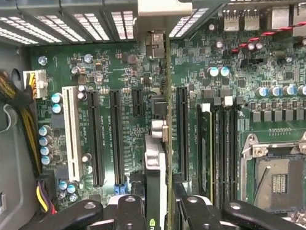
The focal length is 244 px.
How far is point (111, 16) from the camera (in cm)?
13.8
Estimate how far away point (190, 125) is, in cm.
23.2
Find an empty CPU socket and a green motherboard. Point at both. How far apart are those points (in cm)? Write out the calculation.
Empty CPU socket: pixel (279, 183), depth ≈ 23.9 cm
Green motherboard: pixel (125, 67), depth ≈ 22.6 cm
Offset in the image plane ≈ 18.9 cm
Depth offset = 23.9 − 22.6 = 1.3 cm
Straight-line distance = √(offset in the image plane² + depth offset²) = √(18.9² + 1.3²) = 18.9 cm
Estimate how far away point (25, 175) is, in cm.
21.5
